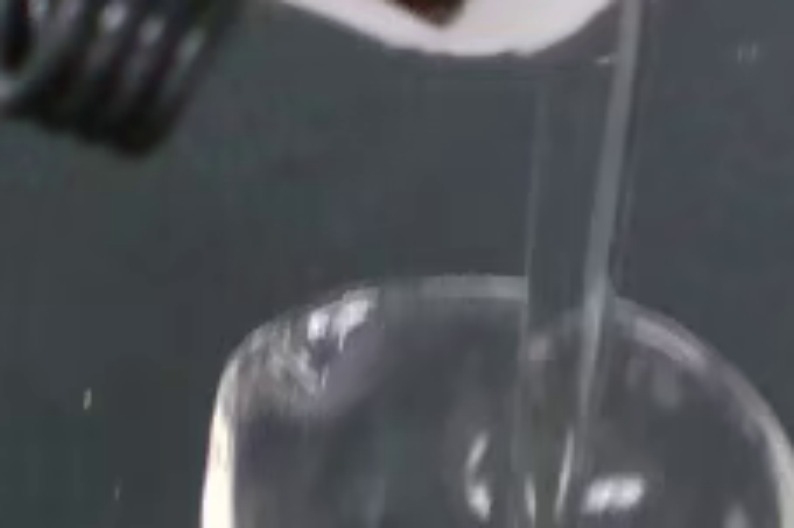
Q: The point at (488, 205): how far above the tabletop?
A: Its height is 0.0 cm.
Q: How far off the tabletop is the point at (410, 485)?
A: It's 6.3 cm up.
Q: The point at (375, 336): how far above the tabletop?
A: Its height is 8.8 cm.
